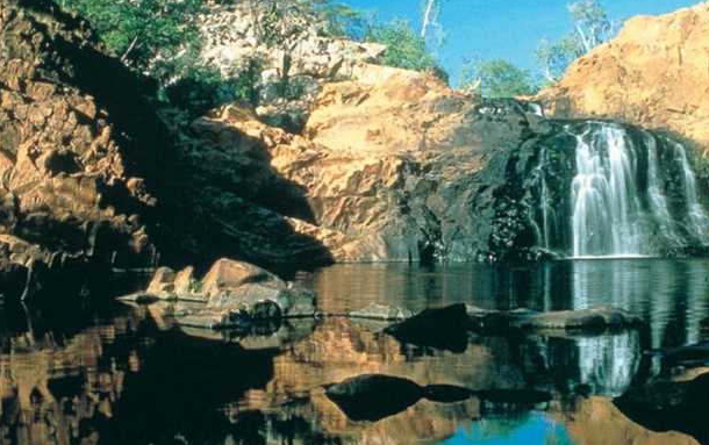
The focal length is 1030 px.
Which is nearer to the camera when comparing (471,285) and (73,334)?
(73,334)

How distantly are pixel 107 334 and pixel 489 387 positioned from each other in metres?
11.7

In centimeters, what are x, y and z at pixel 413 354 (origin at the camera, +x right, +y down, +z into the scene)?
(120, 270, 2099)

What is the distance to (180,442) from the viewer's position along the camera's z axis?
13334mm

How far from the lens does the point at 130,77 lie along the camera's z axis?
58.6 metres

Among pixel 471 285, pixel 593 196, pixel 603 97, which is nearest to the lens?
pixel 471 285

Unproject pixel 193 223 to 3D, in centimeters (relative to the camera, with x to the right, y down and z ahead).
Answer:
(-872, 6, 5566)

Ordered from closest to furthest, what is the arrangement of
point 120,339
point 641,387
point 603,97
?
point 641,387 < point 120,339 < point 603,97

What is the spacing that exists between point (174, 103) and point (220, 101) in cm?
385

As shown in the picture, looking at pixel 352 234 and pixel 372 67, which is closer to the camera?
pixel 352 234

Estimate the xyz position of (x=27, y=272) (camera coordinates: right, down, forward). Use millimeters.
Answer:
(-11144, 1702, 34976)

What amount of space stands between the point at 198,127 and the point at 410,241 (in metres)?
16.0

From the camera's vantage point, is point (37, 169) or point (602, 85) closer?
point (37, 169)

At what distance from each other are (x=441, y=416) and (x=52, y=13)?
45317mm

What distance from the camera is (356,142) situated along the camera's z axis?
69713 millimetres

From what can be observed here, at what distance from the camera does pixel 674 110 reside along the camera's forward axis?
239 ft

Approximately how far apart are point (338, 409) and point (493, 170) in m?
51.8

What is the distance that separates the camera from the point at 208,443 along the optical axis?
13.2 meters

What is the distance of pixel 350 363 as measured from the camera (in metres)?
19.8

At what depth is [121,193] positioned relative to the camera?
47.5 m

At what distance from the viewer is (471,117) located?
69.3 m

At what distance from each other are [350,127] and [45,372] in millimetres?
52817

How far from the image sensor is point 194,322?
2729cm
